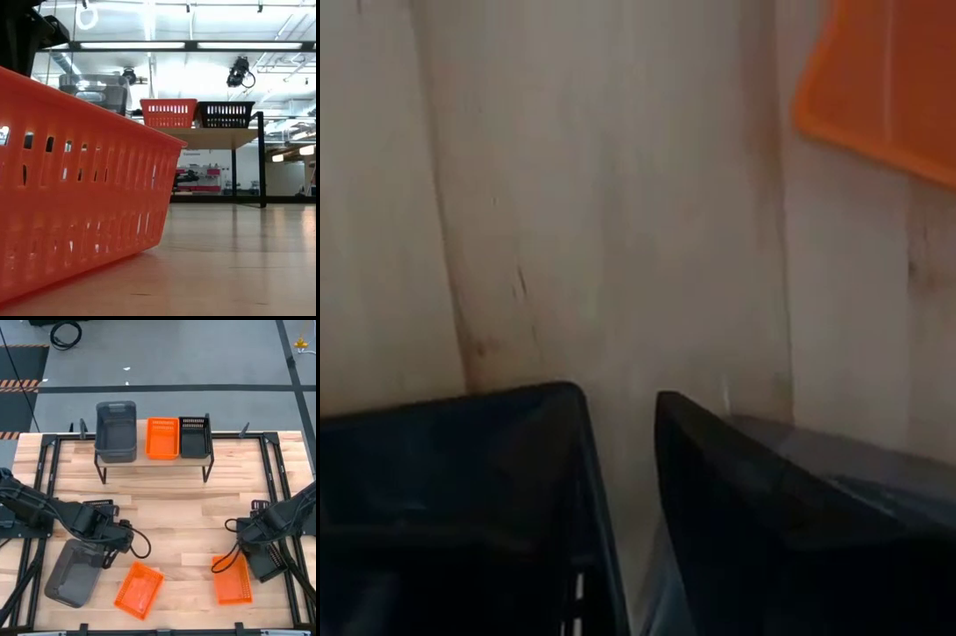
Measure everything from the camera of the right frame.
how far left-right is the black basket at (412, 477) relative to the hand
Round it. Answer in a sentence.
In the left-right direction, the black basket at (412, 477) is displaced from the claw by 8 centimetres left.
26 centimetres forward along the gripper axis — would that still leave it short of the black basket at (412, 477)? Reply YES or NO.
NO
